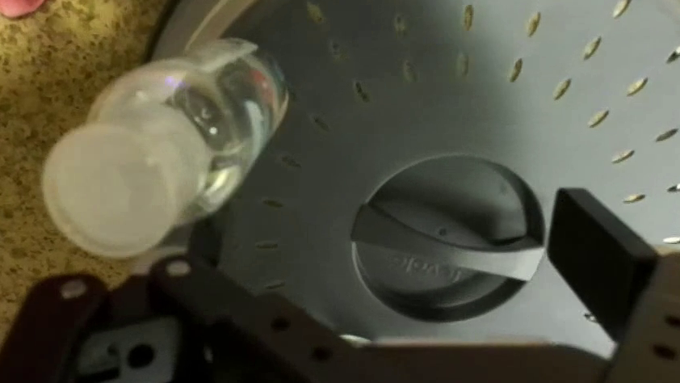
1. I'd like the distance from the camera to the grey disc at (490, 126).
approximately 7.8in
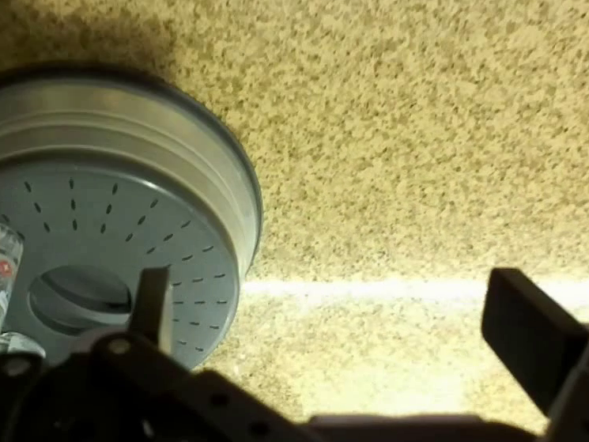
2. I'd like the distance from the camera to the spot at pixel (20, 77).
approximately 13.7in
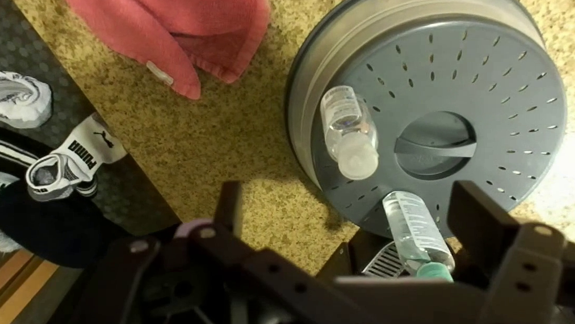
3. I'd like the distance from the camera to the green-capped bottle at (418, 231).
approximately 11.8in
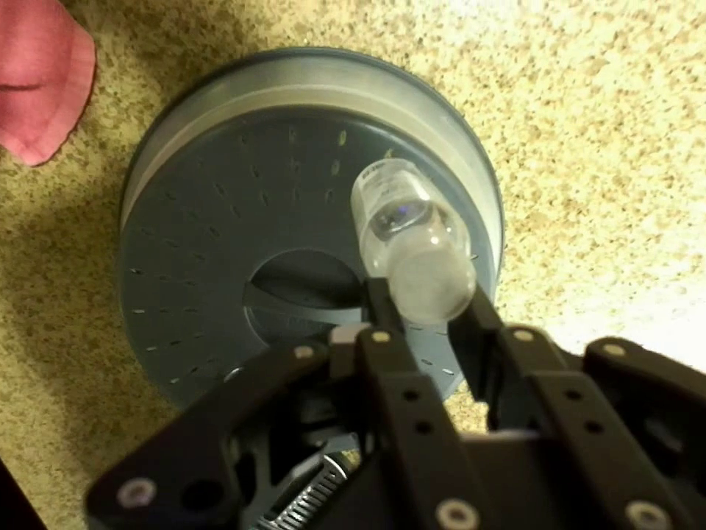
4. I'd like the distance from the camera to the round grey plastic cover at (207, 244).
approximately 11.1in
